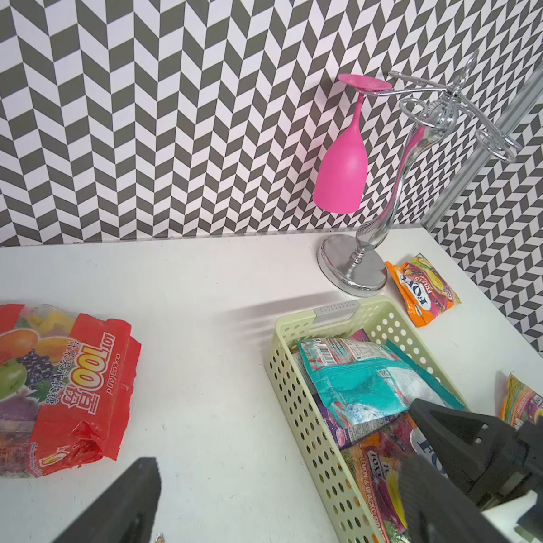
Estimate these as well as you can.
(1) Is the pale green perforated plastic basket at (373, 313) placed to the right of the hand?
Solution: yes
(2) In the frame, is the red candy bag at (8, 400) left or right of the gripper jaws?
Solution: left
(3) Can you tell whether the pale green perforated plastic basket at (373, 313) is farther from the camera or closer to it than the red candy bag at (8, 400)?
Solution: farther
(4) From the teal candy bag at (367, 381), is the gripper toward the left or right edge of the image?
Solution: left
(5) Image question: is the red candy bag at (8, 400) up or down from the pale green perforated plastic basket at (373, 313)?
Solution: down
